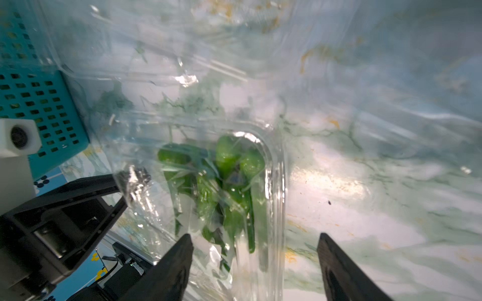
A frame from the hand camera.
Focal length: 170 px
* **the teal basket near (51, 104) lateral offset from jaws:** Left: 282mm
